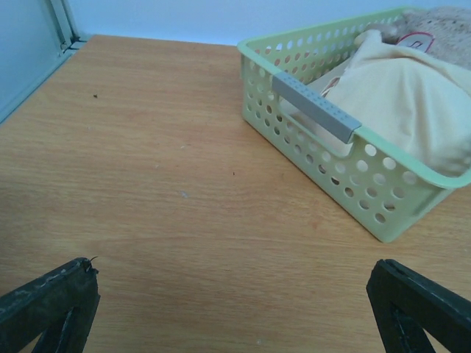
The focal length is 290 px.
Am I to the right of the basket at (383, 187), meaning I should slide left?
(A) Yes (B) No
(B)
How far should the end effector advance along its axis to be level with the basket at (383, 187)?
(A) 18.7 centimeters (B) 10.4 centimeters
(B)
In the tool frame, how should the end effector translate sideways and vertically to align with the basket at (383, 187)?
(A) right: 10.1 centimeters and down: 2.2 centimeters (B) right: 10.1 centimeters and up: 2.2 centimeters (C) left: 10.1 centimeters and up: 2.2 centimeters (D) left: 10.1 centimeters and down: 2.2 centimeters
(A)
